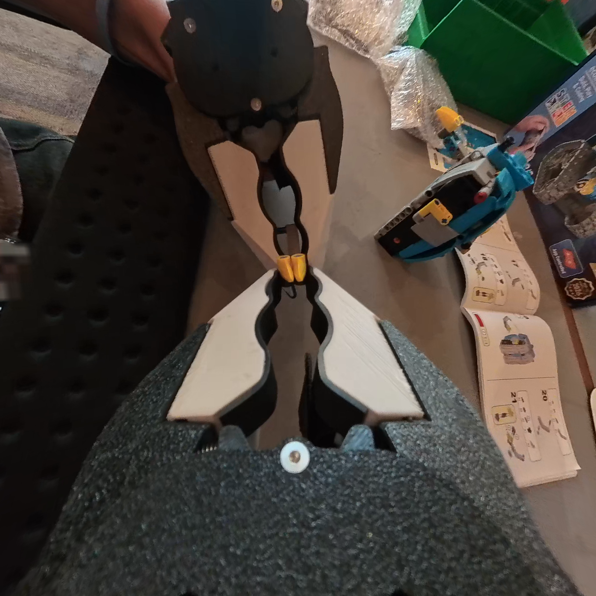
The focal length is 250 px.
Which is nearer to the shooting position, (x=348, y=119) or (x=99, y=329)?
(x=99, y=329)

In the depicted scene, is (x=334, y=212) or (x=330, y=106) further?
(x=334, y=212)

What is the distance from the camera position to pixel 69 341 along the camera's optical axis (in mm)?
151

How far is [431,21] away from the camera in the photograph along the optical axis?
0.468 metres

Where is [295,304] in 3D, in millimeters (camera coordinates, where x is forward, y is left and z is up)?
(230, 2, -6)

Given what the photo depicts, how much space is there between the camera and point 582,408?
1.044ft

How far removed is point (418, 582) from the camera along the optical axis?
3.7cm

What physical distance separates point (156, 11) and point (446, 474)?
0.291m

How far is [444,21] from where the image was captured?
32.6 cm

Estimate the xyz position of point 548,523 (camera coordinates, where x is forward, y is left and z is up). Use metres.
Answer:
(0.252, -0.252, -0.228)

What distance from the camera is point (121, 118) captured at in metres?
0.203

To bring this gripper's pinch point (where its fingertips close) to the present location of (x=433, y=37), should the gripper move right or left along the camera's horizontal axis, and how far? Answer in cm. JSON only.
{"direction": "right", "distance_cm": 18.7}

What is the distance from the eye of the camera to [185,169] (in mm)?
208

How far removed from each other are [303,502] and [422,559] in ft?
0.065

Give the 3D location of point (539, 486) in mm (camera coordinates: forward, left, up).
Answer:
(263, -254, -198)

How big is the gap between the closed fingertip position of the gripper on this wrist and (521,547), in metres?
0.130

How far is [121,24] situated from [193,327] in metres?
0.229

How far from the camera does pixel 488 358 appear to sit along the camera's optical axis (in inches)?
10.81

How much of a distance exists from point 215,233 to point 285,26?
14.3 cm

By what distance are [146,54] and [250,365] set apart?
0.260 metres

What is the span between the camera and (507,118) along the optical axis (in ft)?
1.507

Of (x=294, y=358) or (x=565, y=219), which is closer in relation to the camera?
(x=294, y=358)

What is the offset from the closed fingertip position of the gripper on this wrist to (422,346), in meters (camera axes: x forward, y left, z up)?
(0.112, -0.132, -0.066)

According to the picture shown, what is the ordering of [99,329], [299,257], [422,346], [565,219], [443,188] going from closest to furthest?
1. [299,257]
2. [99,329]
3. [443,188]
4. [422,346]
5. [565,219]

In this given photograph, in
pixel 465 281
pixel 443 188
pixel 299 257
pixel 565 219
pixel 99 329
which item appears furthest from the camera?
pixel 565 219

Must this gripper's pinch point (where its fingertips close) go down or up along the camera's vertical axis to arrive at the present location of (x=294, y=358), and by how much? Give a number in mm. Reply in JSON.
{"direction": "down", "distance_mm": 67}

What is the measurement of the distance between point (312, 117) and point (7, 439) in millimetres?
239
